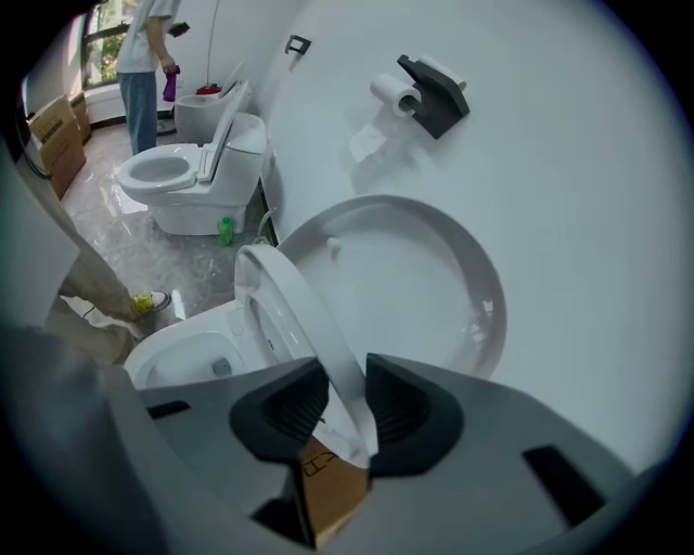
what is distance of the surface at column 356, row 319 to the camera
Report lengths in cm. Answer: 25.4
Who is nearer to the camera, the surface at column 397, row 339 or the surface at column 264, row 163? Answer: surface at column 397, row 339
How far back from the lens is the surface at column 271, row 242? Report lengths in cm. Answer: 98.4
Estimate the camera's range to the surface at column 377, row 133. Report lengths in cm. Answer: 30.3
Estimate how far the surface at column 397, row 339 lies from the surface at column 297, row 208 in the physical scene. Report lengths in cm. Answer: 70.7
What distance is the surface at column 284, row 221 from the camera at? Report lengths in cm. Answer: 84.7
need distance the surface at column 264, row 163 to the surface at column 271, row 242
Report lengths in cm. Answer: 63.0
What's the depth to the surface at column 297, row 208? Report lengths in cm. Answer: 71.4
